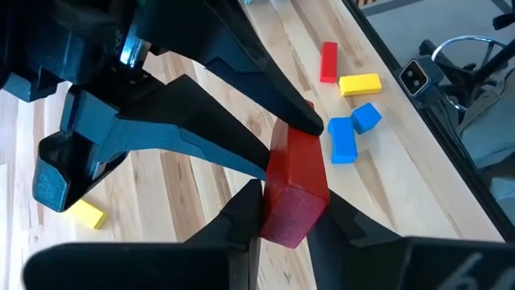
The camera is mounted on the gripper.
distance camera the blue cube at (365,117)
Roughly is fine.
15 in.
Does the blue cube at (365,117) fit in 4 in of space side to side? Reply YES or NO.
YES.
From where this photo was taken, how far away is the red block at (330,47)? Roughly is fine.
18 in.
